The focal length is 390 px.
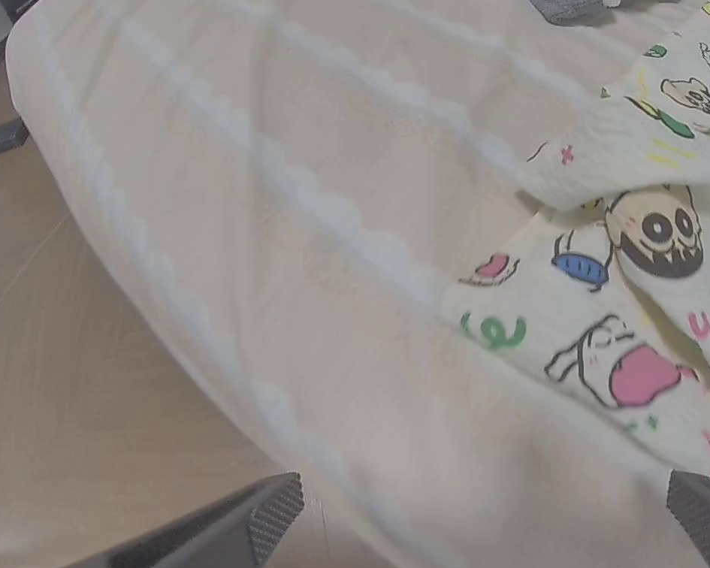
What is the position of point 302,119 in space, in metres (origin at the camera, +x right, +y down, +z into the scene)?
(-0.031, -0.086, 0.204)

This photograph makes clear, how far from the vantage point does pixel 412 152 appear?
18.0 centimetres

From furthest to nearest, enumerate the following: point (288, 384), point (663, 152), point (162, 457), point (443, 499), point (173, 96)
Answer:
point (162, 457) > point (173, 96) > point (288, 384) > point (443, 499) > point (663, 152)

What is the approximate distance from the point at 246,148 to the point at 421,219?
10.3 centimetres

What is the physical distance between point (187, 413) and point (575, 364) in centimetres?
65.0

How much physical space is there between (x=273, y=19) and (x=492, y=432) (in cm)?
30.0

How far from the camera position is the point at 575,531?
104 millimetres

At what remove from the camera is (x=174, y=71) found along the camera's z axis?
0.819 ft

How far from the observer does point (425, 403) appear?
0.133 meters

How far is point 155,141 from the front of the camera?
0.734 feet

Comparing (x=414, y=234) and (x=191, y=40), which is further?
(x=191, y=40)

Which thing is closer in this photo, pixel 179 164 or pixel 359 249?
pixel 359 249

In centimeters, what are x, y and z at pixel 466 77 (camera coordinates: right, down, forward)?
(5.7, -12.0, 20.2)

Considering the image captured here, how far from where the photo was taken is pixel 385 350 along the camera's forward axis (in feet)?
0.470

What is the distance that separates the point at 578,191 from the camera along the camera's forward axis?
0.116 metres

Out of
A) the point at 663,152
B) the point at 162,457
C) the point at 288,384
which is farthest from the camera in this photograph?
the point at 162,457

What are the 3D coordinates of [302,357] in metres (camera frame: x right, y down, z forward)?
(-0.021, 0.028, 0.153)

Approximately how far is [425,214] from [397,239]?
0.054 ft

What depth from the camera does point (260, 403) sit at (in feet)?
0.519

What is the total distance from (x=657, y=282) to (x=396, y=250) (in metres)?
0.099

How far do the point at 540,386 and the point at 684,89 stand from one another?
0.223m

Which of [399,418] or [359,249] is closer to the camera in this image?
[399,418]

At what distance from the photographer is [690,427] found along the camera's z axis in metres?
0.100
